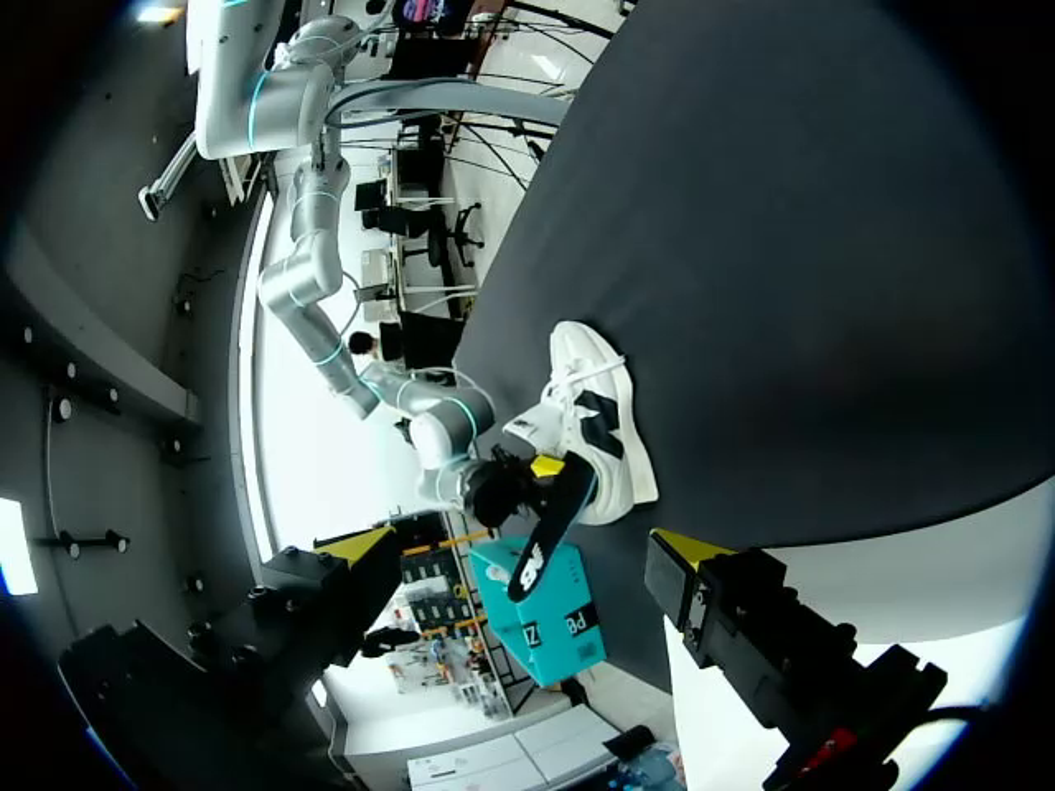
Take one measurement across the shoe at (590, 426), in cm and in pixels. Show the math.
True size ≈ 21.1 cm
Endpoints: (550, 376), (650, 500)
Apparent size = √((650 - 550)² + (500 - 376)²) = 159 px
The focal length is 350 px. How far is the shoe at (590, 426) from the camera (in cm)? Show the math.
Distance from the camera = focal length × true size / apparent size = 350 × 21.1 / 159 = 46.4 cm
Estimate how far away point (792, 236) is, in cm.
20.6
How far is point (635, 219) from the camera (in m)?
0.376
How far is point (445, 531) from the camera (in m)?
2.803
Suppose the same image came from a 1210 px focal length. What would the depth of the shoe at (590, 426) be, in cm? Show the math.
Distance from the camera = focal length × true size / apparent size = 1210 × 21.1 / 159 = 160.6 cm
